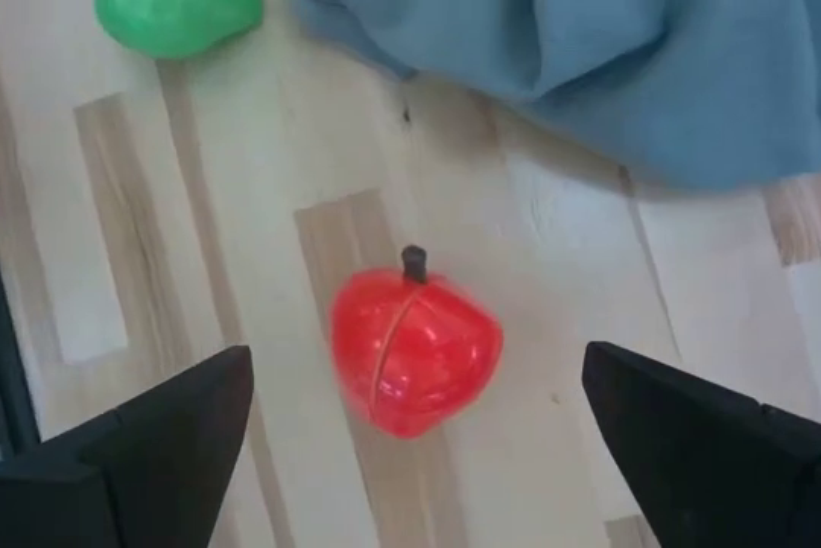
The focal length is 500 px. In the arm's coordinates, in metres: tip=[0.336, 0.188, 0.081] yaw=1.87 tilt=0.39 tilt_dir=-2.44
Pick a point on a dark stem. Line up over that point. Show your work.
Dark stem: pixel (414, 264)
Where the gripper would land: (429, 337)
Error right in the image ≈ -0.006 m
Error up in the image ≈ 0.022 m
Image right, in the arm's axes = (cos(yaw), sin(yaw)) = (cos(1.87), sin(1.87)) = (-0.295, 0.956)
Image up, in the arm's axes = (-sin(yaw), cos(yaw)) = (-0.956, -0.295)
Move = error right × image right + error up × image up = -0.006 × (-0.295, 0.956) + 0.022 × (-0.956, -0.295) = (-0.019, -0.012) m
New position = tip + move = (0.336, 0.188) + (-0.019, -0.012) = (0.317, 0.176) m
Length of the move = √((-0.019)² + (-0.012)²) = 0.022 m
Lined up before the move (within 0.02 m)? 0.022 ≥ 0.02, so no
